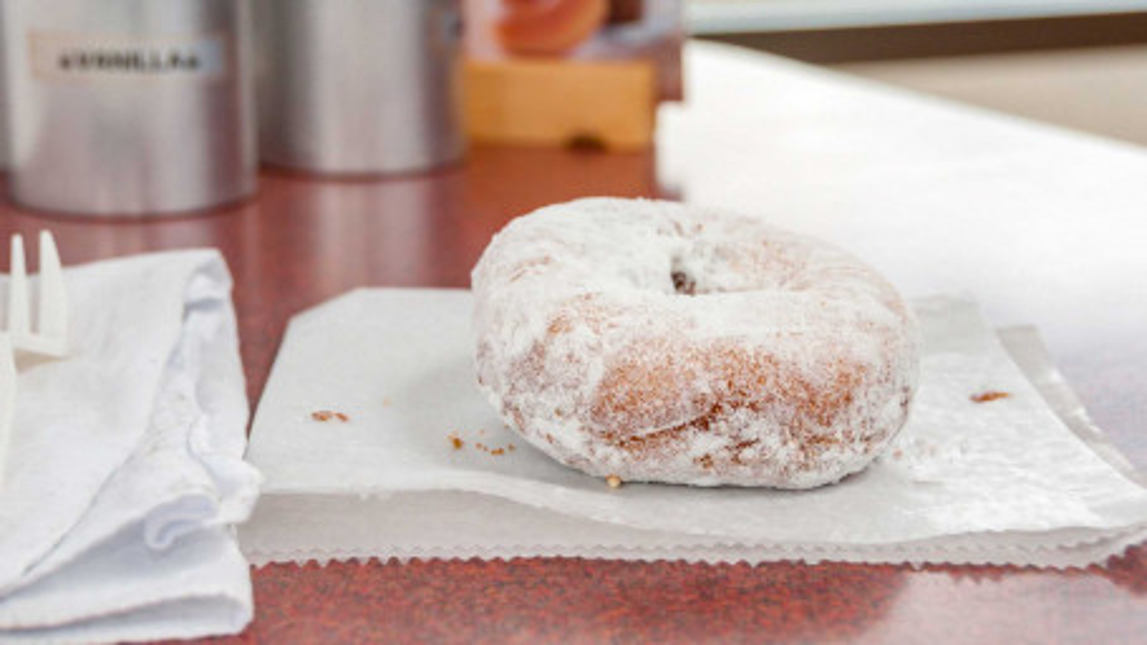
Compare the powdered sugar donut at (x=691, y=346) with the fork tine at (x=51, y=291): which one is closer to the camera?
the powdered sugar donut
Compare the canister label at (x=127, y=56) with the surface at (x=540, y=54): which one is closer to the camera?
the canister label at (x=127, y=56)
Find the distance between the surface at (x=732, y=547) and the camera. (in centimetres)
42.7 cm
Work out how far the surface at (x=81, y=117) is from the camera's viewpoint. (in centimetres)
63.1 cm
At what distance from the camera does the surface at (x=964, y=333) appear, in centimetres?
53.1 cm
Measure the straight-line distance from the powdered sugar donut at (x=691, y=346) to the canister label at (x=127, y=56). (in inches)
9.8 in
